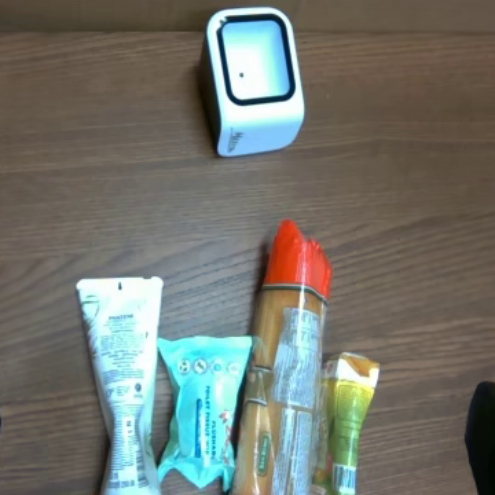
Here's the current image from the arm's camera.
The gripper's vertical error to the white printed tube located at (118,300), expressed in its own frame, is 14.6 cm down.
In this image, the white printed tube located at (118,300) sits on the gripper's left.
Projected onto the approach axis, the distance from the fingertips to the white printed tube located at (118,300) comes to 26.9 cm.
